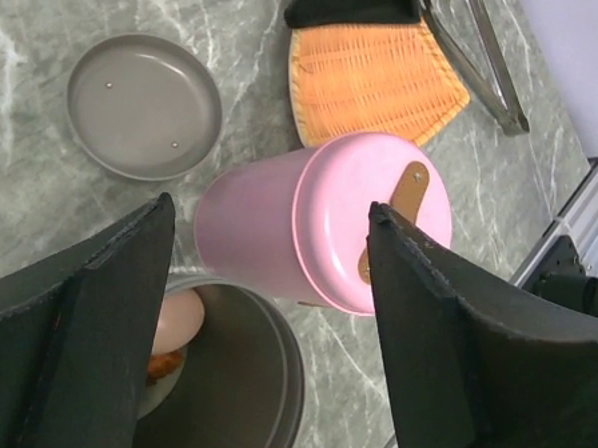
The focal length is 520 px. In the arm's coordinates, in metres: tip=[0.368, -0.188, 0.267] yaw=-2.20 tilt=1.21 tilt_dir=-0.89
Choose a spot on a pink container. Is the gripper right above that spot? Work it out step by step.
Pink container: at (282, 223)
Going straight down, the gripper lands at: (74, 249)
Error right in the image: about 0.085 m
Error up in the image: about 0.012 m
Image right, in the arm's axes = (cos(yaw), sin(yaw)) = (cos(-2.20), sin(-2.20)) = (-0.589, -0.808)
Image up, in the arm's axes = (-sin(yaw), cos(yaw)) = (0.808, -0.589)
Move = error right * image right + error up * image up = 0.085 * (-0.589, -0.808) + 0.012 * (0.808, -0.589) = (-0.040, -0.076) m
Target = tip + move = (0.368, -0.188) + (-0.040, -0.076) = (0.328, -0.264) m
Length of the move = sqrt((-0.040)^2 + (-0.076)^2) = 0.086 m
Lined up (within 0.02 m)? 0.086 >= 0.02, so no
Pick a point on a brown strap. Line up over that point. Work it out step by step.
Brown strap: at (413, 186)
Going straight down, the gripper lands at: (74, 249)
Error right in the image: about 0.153 m
Error up in the image: about 0.036 m
Image right, in the arm's axes = (cos(yaw), sin(yaw)) = (cos(-2.20), sin(-2.20)) = (-0.589, -0.808)
Image up, in the arm's axes = (-sin(yaw), cos(yaw)) = (0.808, -0.589)
Move = error right * image right + error up * image up = 0.153 * (-0.589, -0.808) + 0.036 * (0.808, -0.589) = (-0.061, -0.145) m
Target = tip + move = (0.368, -0.188) + (-0.061, -0.145) = (0.307, -0.333) m
Length of the move = sqrt((-0.061)^2 + (-0.145)^2) = 0.157 m
Already lined up (within 0.02 m)? 0.157 >= 0.02, so no
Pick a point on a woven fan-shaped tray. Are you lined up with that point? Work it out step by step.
Woven fan-shaped tray: at (386, 79)
Going straight down, the gripper lands at: (74, 249)
Error right in the image: about 0.282 m
Error up in the image: about 0.183 m
Image right, in the arm's axes = (cos(yaw), sin(yaw)) = (cos(-2.20), sin(-2.20)) = (-0.589, -0.808)
Image up, in the arm's axes = (-sin(yaw), cos(yaw)) = (0.808, -0.589)
Move = error right * image right + error up * image up = 0.282 * (-0.589, -0.808) + 0.183 * (0.808, -0.589) = (-0.018, -0.336) m
Target = tip + move = (0.368, -0.188) + (-0.018, -0.336) = (0.350, -0.524) m
Length of the move = sqrt((-0.018)^2 + (-0.336)^2) = 0.336 m
Lined up (within 0.02 m)? 0.336 >= 0.02, so no
